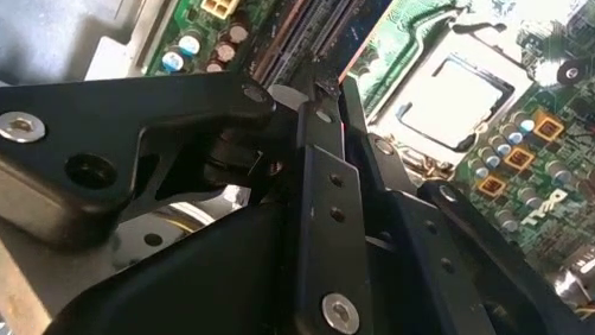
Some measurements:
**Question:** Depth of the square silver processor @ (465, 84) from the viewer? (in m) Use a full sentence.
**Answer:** From the lens, the square silver processor @ (465, 84) is about 0.195 m away.

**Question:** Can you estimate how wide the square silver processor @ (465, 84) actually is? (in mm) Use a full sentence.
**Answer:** The square silver processor @ (465, 84) has a width of 55 mm.

